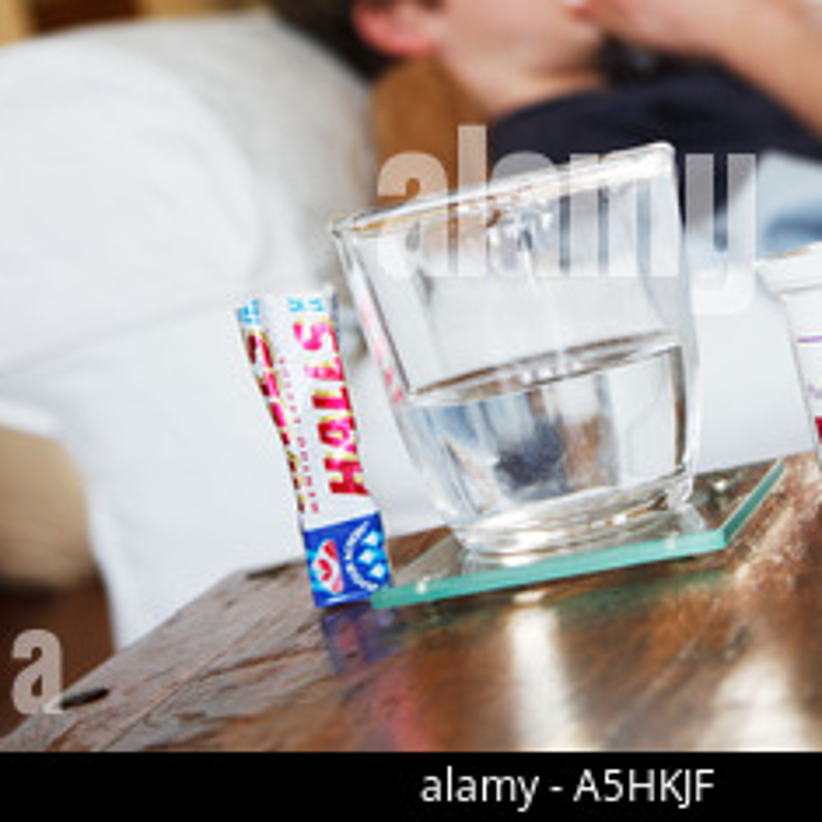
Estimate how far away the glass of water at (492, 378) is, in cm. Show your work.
Endpoints: (495, 179), (588, 545)
Actual span ≈ 11.6 cm
Span in the image = √((588 - 495)² + (545 - 179)²) = 378 px
Focal length ≈ 1640 px
Distance = focal length × actual span / span in the image = 1640 × 11.6 / 378 = 50.3 cm
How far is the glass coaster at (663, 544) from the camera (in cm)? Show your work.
Endpoints: (378, 591), (764, 500)
Actual span ≈ 12.3 cm
Span in the image = √((764 - 378)² + (591 - 500)²) = 397 px
Distance = focal length × actual span / span in the image = 1640 × 12.3 / 397 = 50.8 cm
